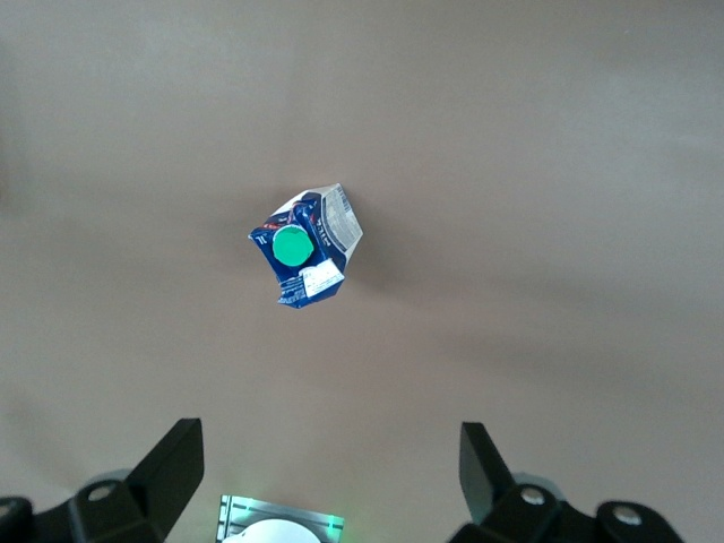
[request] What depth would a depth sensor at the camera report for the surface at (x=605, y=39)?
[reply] 47.8 cm
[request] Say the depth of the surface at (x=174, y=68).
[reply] 50.7 cm
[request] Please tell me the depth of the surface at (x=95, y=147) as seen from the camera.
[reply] 53.8 cm
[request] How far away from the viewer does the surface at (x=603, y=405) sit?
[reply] 60.4 cm
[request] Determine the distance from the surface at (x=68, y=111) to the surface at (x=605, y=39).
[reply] 63.1 cm
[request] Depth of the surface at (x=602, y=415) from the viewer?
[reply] 60.8 cm
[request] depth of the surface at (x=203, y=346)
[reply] 60.8 cm
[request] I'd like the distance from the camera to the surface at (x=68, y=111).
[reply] 52.7 cm
